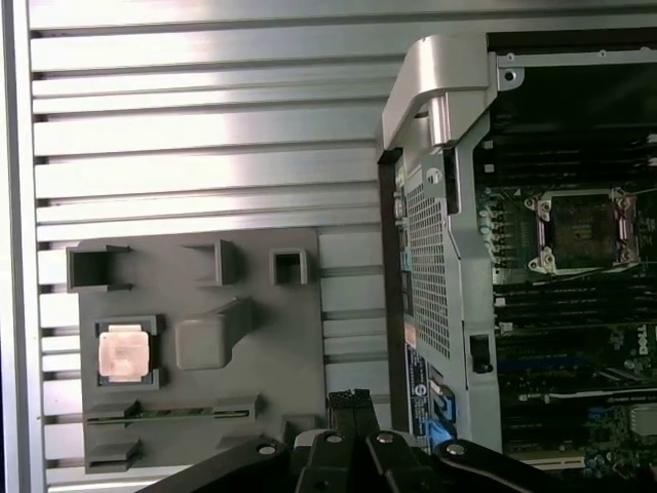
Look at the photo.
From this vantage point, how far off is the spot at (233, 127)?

Roughly 0.38 m

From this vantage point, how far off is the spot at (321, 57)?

Roughly 0.38 m

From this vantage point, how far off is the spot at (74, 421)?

Roughly 0.37 m

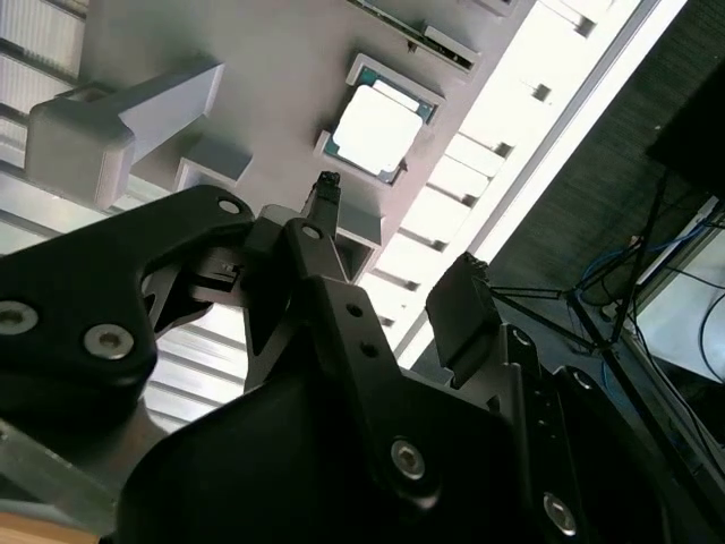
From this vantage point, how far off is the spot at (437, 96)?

Roughly 0.26 m

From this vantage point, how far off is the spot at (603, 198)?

Roughly 1.21 m

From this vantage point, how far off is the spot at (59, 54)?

Roughly 0.26 m

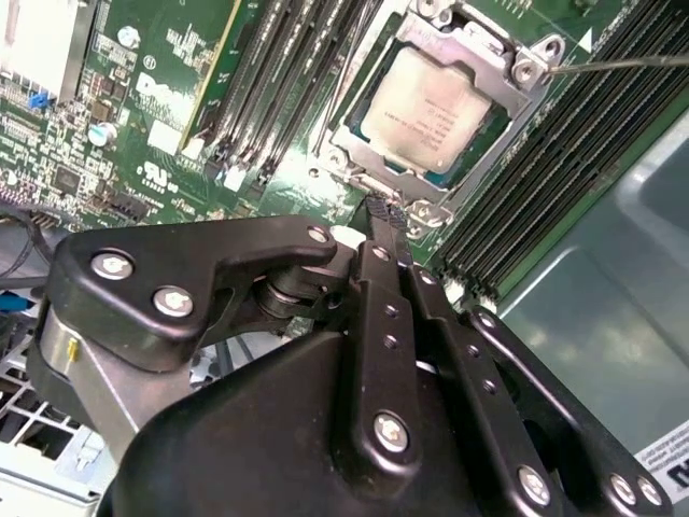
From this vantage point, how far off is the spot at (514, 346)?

Roughly 0.11 m

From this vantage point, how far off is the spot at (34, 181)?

Roughly 0.21 m

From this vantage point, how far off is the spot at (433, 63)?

Roughly 0.16 m

